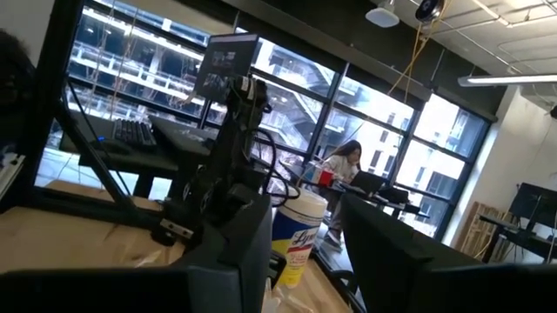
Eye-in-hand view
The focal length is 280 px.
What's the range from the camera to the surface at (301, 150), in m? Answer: 3.973 m
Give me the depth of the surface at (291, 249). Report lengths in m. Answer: 0.603 m
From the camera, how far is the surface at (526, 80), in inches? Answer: 127.4 in
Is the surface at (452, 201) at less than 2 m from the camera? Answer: no
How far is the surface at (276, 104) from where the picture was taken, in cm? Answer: 373.8 cm
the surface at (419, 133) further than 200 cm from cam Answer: yes
